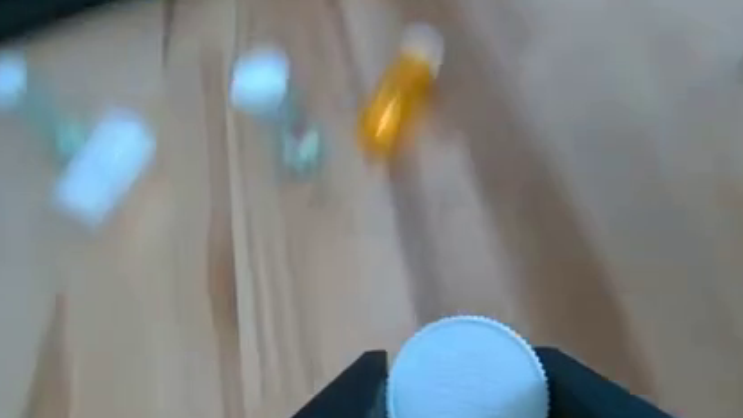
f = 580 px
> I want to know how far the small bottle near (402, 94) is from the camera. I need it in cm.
approx. 31.2 cm
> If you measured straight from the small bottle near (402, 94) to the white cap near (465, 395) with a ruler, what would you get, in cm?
approx. 24.9 cm
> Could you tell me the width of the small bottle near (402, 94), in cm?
approx. 2.7 cm
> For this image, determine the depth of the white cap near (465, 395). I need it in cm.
approx. 9.2 cm
